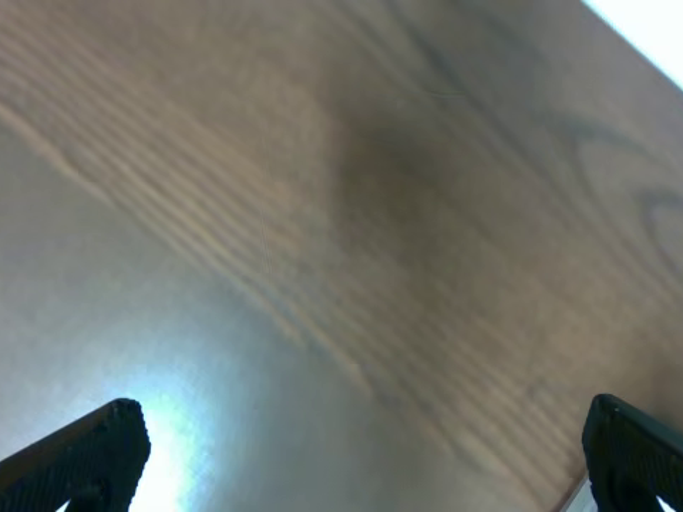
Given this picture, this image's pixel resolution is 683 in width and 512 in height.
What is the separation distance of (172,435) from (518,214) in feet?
0.965

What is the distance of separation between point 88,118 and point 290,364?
216 millimetres

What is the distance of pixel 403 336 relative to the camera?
1.093 ft

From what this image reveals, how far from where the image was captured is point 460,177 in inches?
13.65

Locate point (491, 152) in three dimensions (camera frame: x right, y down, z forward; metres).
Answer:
(0.115, -0.079, 0.351)

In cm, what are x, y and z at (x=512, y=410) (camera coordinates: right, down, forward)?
(12.8, 11.5, 34.0)

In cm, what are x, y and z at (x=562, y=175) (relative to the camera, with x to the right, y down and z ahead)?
(17.4, -6.3, 35.8)

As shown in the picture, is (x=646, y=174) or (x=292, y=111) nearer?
(x=292, y=111)

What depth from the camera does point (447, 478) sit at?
33.1cm

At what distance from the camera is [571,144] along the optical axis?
14.19 inches

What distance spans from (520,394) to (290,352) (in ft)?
0.572

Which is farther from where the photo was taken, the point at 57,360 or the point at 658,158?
the point at 658,158

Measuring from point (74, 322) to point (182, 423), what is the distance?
0.097 meters

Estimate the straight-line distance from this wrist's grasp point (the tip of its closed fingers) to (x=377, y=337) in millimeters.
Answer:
238

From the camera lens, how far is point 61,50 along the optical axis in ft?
1.035

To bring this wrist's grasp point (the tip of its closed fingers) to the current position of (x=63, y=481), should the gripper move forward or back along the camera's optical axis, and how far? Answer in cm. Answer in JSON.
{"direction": "back", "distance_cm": 2.4}

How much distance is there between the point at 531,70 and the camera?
360 mm

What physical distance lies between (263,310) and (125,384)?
0.101 meters

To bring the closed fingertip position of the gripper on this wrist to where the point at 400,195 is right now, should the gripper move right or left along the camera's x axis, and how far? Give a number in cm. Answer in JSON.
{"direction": "right", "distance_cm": 4.2}

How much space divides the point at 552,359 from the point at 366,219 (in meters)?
0.178

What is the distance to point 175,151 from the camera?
1.053ft

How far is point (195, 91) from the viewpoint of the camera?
1.067ft

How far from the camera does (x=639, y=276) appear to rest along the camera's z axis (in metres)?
0.361

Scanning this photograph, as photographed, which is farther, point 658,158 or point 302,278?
point 658,158

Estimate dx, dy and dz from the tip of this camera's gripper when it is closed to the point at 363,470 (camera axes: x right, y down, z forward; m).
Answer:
(0.014, 0.117, 0.228)
